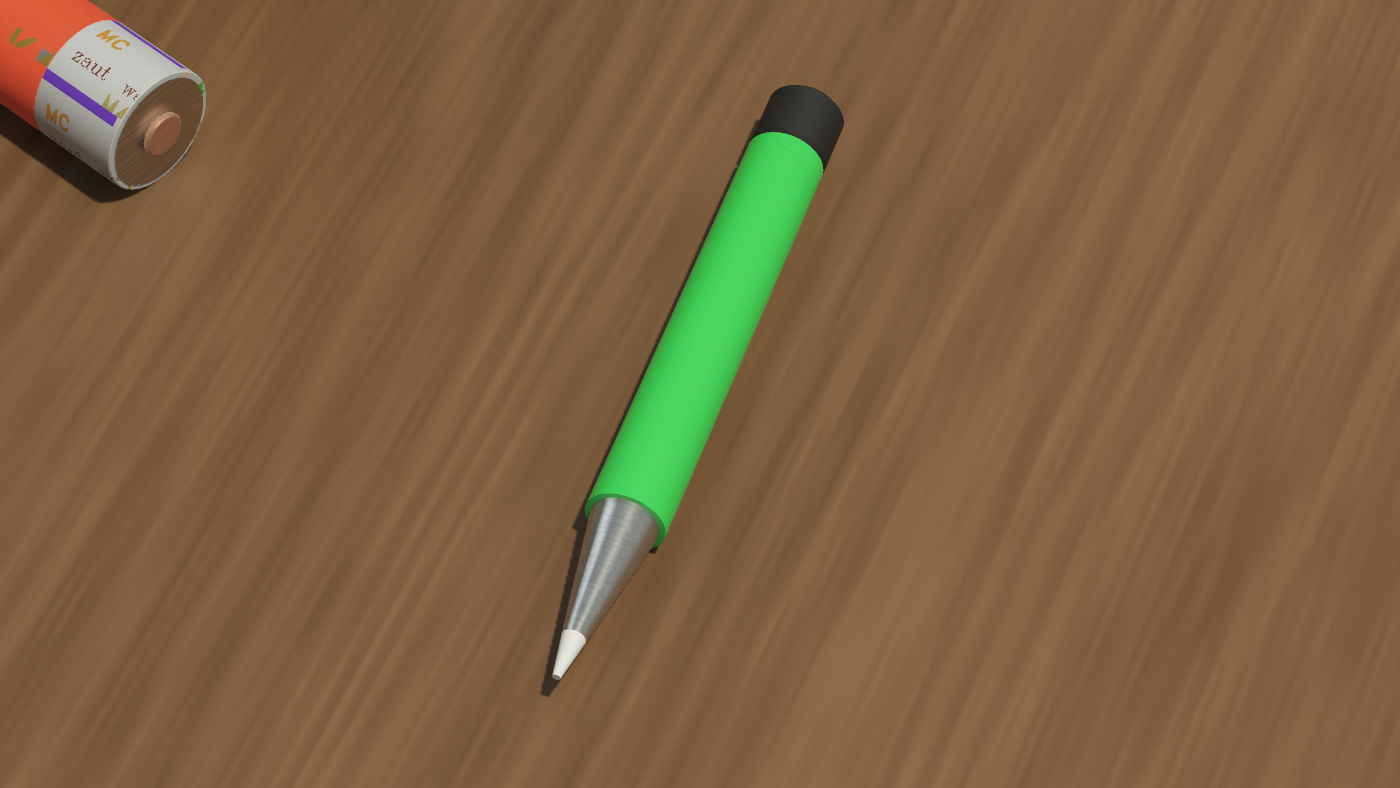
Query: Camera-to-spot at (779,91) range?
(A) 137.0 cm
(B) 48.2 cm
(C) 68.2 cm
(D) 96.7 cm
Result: (C)
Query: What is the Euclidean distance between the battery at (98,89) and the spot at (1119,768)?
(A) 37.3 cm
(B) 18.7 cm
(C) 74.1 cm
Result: (B)
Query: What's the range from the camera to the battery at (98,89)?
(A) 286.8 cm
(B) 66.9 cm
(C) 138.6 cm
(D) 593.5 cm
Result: (B)
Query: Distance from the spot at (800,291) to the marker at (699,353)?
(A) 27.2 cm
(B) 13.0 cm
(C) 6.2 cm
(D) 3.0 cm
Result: (D)
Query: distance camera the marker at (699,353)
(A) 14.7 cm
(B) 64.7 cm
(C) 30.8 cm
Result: (B)
